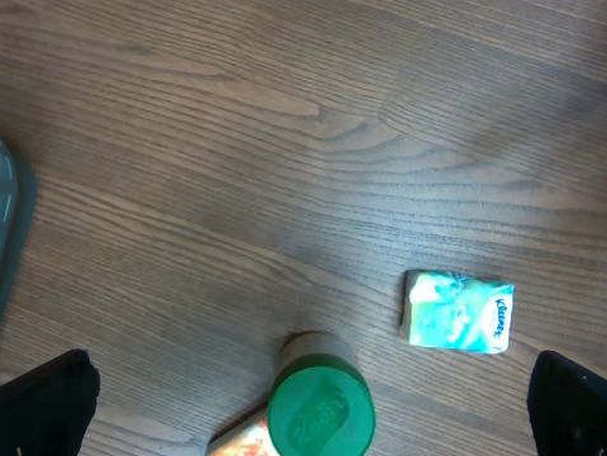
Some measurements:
> Length of the teal packet?
A) 2.9 in B) 1.5 in
A) 2.9 in
> Give your best guess for how wide the teal packet is.
A) 2.0 in B) 3.4 in
A) 2.0 in
> Work out how far the green-lidded can is from the camera's viewpoint.
A) 9.4 in B) 38.6 in C) 4.6 in D) 19.0 in
A) 9.4 in
> What's the depth to the teal packet?
A) 7.1 in B) 11.6 in
B) 11.6 in
> Distance from the teal packet at (x=459, y=308) to the green-lidded can at (x=321, y=413)?
A) 9.9 in B) 5.0 in C) 38.7 in D) 19.6 in
B) 5.0 in
